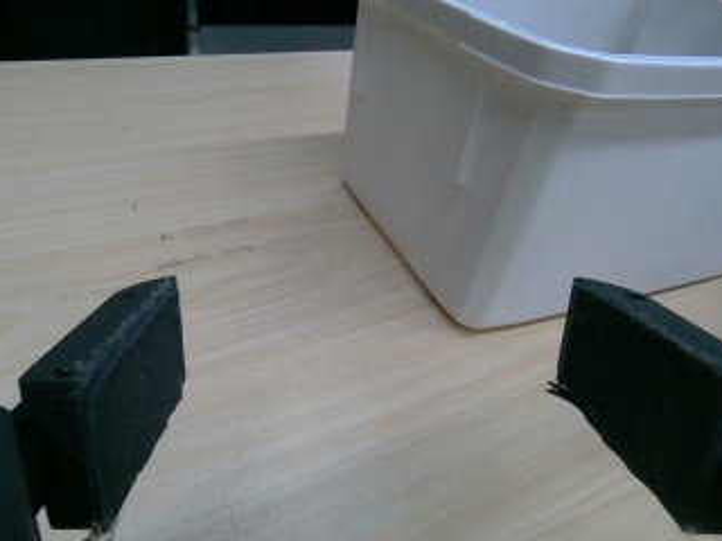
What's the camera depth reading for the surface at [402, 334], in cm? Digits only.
23.6
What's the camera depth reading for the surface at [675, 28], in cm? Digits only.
33.0
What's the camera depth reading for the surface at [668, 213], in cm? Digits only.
23.2
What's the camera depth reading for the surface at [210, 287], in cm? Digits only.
24.1
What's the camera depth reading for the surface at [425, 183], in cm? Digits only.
23.9
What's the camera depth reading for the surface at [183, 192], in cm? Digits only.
30.2
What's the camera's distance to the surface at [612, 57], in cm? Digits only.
15.4
